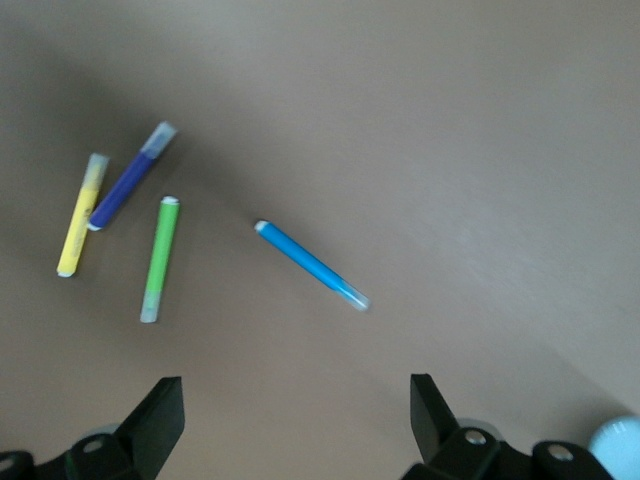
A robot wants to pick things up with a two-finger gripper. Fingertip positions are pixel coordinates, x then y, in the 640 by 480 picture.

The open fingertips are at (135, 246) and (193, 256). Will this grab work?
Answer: Yes

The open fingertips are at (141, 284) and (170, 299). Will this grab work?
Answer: Yes

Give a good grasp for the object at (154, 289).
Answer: [[145, 255], [178, 264]]

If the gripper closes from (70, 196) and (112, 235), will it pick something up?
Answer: Yes

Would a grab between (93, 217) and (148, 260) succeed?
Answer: No

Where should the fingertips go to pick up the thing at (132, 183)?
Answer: [[68, 173], [134, 223]]

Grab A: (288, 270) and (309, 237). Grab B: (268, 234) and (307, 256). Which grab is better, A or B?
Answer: A

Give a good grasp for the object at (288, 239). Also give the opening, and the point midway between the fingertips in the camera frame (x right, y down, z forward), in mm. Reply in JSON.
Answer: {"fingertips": [[291, 271], [315, 243]], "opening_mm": 37, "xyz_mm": [-19, 16, 381]}

